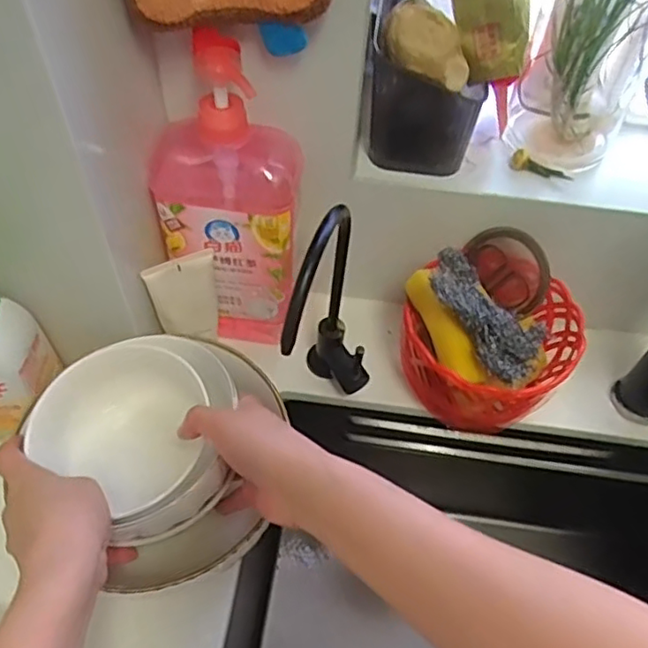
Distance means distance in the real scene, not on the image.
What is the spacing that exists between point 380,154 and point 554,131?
0.524ft

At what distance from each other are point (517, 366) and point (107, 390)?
318 mm

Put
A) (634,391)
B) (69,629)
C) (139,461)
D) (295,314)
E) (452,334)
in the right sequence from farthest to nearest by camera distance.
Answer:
(634,391), (452,334), (139,461), (295,314), (69,629)

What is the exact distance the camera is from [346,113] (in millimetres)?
488

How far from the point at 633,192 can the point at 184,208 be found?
0.389m

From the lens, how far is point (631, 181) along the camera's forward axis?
559 mm

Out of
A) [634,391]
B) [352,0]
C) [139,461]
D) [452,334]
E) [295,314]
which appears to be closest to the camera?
[295,314]

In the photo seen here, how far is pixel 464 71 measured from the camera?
47.4 centimetres

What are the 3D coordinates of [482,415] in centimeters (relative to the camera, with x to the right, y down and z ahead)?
(13.8, 8.0, 54.6)

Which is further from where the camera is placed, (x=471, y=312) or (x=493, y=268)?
(x=493, y=268)

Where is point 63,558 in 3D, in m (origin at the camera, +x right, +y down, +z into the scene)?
(-0.134, 0.121, 0.322)

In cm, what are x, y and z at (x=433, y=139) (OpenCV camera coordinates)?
(9.1, -15.3, 52.1)

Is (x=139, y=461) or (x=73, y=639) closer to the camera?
(x=73, y=639)

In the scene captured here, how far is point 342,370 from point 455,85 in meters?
0.257

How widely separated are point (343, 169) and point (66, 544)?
35.3 centimetres

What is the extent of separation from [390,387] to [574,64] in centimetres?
31.4

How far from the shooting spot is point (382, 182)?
545 millimetres

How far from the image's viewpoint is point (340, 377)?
571 millimetres

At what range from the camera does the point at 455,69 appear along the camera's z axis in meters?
0.473

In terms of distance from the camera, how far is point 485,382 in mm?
501

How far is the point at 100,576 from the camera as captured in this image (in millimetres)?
342

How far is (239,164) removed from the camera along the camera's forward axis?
49.7cm

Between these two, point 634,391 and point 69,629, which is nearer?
point 69,629
